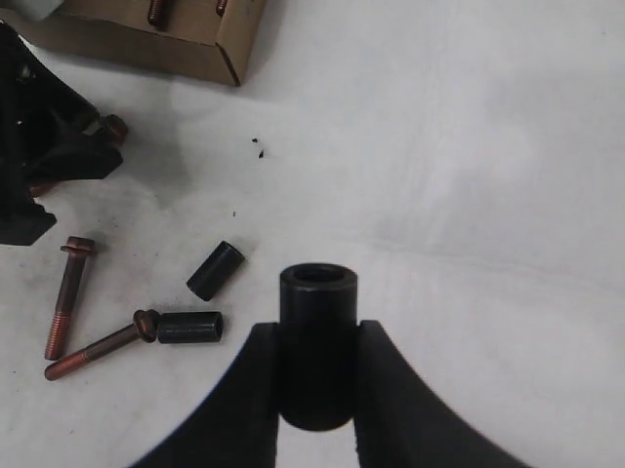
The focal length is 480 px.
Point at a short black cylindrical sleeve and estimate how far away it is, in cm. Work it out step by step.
Location: (318, 380)
Edge pixels: (315, 431), (319, 263)
Span in the image = √((319 − 315)² + (431 − 263)²) = 168 px
Actual span ≈ 3.8 cm
Depth = focal length × actual span ÷ span in the image = 480 × 3.8 ÷ 168 = 10.9 cm
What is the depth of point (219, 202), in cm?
30.4
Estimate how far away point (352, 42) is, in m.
0.317
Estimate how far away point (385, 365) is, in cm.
9.3
